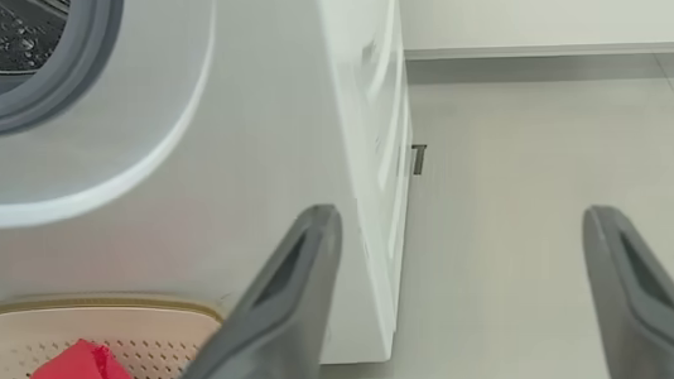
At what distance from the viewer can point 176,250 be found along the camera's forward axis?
51.8 centimetres

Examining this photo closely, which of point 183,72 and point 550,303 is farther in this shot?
point 550,303

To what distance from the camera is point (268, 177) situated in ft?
1.514

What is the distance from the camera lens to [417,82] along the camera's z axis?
1.084 m

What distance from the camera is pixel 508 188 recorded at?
0.812 m

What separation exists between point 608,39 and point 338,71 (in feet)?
2.383

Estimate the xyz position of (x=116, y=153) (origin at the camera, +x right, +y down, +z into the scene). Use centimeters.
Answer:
(-16.1, -2.7, 48.6)

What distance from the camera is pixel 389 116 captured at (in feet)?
2.112

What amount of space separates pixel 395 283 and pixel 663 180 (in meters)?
0.417

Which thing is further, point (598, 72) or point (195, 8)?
point (598, 72)

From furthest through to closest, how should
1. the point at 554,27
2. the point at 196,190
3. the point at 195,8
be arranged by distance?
the point at 554,27 > the point at 196,190 > the point at 195,8

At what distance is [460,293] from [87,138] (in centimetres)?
39.7

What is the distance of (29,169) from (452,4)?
680 mm

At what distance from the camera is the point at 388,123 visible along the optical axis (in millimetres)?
643

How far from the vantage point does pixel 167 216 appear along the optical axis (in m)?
0.495

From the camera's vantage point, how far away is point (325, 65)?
1.316 feet

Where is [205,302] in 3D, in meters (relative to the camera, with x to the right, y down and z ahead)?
(-0.110, 0.095, 0.550)

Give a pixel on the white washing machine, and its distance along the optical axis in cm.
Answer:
(261, 91), 41.8 cm
